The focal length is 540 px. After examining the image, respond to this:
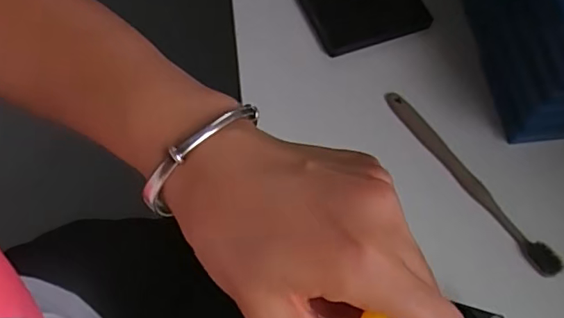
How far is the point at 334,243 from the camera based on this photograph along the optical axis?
0.188m

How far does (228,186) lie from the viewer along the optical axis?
8.20 inches

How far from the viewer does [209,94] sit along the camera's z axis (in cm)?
24.1

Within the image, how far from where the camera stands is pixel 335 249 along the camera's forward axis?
0.188 m

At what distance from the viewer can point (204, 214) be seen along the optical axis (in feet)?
0.680

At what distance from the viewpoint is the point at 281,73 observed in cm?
47.1

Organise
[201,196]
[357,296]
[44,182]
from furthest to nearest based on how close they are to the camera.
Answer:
[44,182] > [201,196] > [357,296]

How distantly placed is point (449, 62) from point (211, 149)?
294mm

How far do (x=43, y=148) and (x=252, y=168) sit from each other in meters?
0.422

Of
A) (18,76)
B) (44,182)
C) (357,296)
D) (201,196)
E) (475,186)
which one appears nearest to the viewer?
(357,296)

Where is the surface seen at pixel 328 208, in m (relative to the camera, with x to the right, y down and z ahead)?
(0.017, 0.018, 0.195)

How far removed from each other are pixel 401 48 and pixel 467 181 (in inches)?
5.13

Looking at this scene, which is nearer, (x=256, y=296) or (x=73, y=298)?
(x=256, y=296)

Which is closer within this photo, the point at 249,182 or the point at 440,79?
the point at 249,182

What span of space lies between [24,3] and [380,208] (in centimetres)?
20.5

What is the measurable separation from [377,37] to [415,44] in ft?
0.130

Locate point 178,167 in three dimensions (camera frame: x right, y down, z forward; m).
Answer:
(-0.041, 0.003, 0.213)

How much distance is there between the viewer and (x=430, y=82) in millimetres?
443

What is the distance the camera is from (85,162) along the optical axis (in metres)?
0.575

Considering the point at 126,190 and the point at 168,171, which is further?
the point at 126,190

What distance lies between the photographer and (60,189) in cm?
59.3

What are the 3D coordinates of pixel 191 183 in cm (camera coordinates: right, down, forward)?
(-3.6, 1.0, 21.2)

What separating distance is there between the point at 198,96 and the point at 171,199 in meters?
0.049
